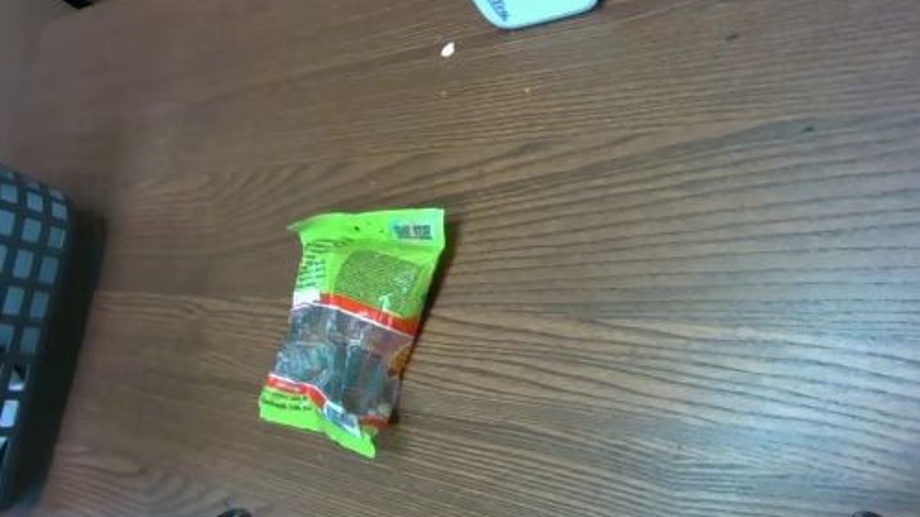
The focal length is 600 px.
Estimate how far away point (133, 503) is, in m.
0.55
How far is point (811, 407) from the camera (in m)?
0.30
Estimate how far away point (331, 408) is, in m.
0.41
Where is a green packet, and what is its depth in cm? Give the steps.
Position in the image: (370, 252)
Opposite edges: (308, 428), (374, 212)
Apparent size = sqrt((374 - 308)^2 + (428 - 212)^2) = 226 px
True size ≈ 16.5 cm
Distance from the camera = focal length * true size / apparent size = 600 * 16.5 / 226 = 43.8 cm
